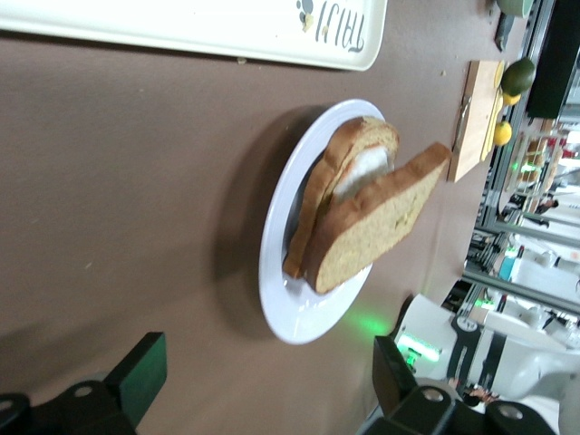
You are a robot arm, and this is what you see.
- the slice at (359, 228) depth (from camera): 259 mm.
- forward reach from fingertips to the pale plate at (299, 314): 144 mm.
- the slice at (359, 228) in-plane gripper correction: Right by 59 mm and up by 48 mm.
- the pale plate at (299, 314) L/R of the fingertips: Right.
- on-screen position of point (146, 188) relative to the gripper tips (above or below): Above.
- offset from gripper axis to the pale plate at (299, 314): Right by 16 mm and down by 33 mm.
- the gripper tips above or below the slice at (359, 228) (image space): Below.
